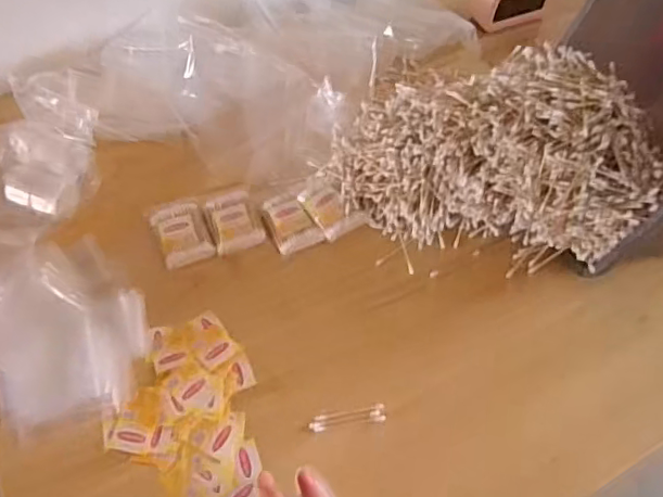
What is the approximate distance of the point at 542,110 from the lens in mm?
687

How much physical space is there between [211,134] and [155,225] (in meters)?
0.15

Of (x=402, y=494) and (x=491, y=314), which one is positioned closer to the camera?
(x=402, y=494)

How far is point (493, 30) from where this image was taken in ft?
3.29

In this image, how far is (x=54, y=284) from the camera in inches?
25.63

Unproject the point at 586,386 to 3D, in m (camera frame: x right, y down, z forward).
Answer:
(0.282, 0.153, 0.674)

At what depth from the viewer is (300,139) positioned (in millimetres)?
800

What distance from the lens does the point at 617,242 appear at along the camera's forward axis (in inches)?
26.11

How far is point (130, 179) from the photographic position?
2.501ft

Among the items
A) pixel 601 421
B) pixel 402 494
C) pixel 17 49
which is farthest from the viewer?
pixel 17 49

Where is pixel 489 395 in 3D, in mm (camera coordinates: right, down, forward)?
(172, 159, 662)

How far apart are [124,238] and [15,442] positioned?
0.802 feet

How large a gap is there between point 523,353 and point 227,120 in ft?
1.55

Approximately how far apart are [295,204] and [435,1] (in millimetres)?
489

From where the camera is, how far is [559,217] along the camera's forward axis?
0.68 m

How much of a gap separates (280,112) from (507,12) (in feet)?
1.44

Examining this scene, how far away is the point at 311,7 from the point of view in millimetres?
906

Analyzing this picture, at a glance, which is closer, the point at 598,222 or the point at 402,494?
the point at 402,494

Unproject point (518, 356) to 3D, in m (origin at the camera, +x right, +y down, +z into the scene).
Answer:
(0.211, 0.122, 0.690)

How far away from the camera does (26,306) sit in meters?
0.64

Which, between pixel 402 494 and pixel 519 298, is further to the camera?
pixel 519 298

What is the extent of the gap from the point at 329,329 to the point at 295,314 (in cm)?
4.1

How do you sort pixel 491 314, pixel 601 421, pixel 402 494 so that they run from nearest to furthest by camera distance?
pixel 402 494, pixel 601 421, pixel 491 314
